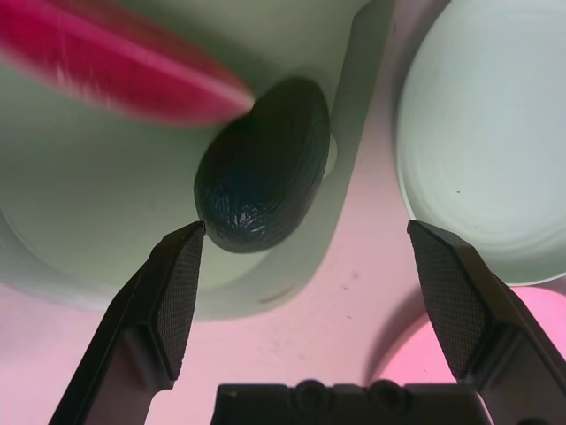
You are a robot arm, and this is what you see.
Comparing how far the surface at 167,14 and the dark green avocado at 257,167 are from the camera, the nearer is the dark green avocado at 257,167.
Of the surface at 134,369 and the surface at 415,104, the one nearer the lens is the surface at 134,369.
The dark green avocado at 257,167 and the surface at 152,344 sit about 88 millimetres from each other.
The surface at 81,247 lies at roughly 198 millimetres from the camera.
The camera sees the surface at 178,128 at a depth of 190 millimetres.
